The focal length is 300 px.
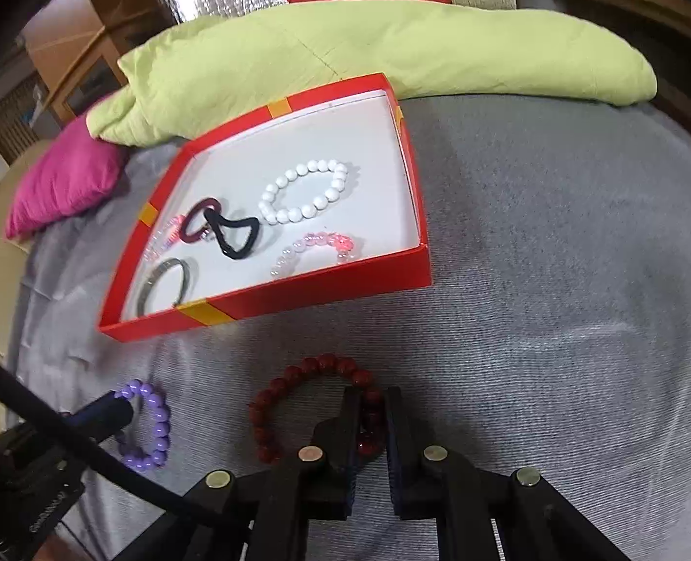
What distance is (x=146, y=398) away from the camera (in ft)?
0.501

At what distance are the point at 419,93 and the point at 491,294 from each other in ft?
0.851

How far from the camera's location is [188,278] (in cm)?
20.9

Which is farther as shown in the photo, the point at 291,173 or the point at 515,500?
the point at 291,173

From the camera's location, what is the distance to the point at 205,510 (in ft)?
0.148

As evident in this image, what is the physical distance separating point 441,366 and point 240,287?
0.129m

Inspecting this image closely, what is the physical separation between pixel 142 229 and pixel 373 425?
11.60 inches

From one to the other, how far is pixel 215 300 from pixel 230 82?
31.2 cm

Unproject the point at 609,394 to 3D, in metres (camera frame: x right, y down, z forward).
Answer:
(0.118, 0.047, 0.088)

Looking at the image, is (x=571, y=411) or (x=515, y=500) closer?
(x=515, y=500)

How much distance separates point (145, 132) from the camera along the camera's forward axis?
0.360 metres

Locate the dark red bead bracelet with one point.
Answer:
(310, 398)

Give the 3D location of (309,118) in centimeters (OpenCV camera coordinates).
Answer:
(-4.2, -17.9, 29.6)

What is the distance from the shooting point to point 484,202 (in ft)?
0.554

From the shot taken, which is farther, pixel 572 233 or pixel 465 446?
pixel 572 233

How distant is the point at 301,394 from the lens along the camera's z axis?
13.4 cm

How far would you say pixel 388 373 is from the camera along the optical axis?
12.8 centimetres

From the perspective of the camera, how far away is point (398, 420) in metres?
0.086
